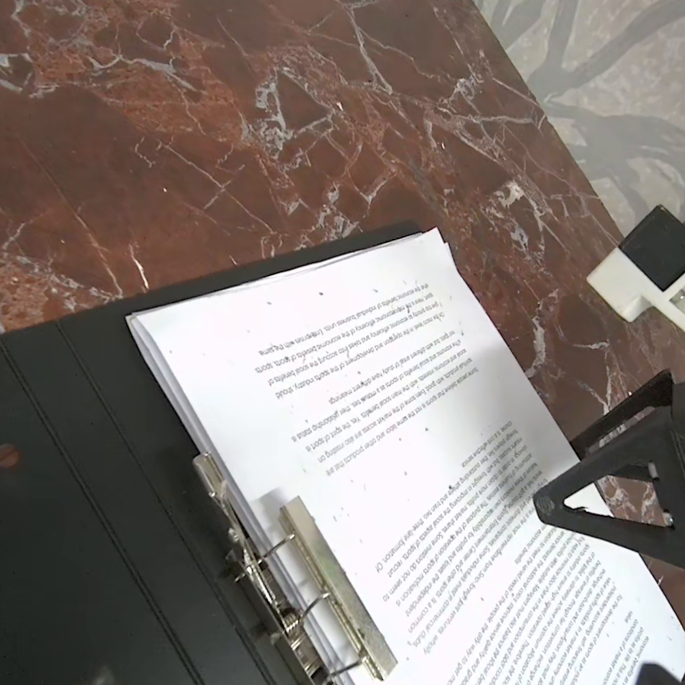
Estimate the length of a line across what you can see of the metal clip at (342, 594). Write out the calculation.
True span ≈ 7.0 cm
Edge pixels: (289, 502), (388, 674)
Span in pixels = √((388 − 289)² + (674 − 502)²) = 198 px
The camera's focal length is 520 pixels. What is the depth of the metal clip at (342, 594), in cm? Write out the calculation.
Depth = focal length × true span / span in pixels = 520 × 7.0 / 198 = 18.4 cm
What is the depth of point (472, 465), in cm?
28.7
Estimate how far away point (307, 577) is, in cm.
19.8
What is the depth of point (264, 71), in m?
0.324
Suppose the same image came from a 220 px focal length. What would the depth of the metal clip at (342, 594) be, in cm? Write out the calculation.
Depth = focal length × true span / span in pixels = 220 × 7.0 / 198 = 7.8 cm
